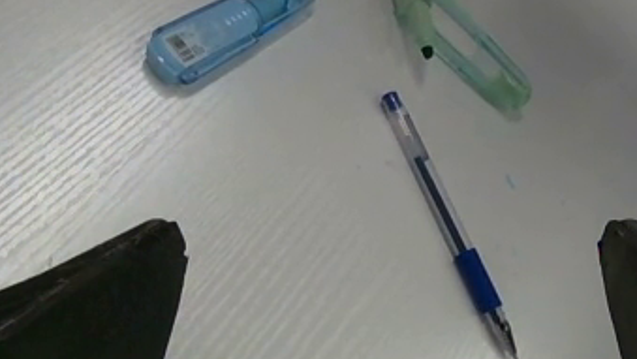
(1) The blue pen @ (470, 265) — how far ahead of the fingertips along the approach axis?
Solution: 9.0 centimeters
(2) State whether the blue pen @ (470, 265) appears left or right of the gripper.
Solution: Right
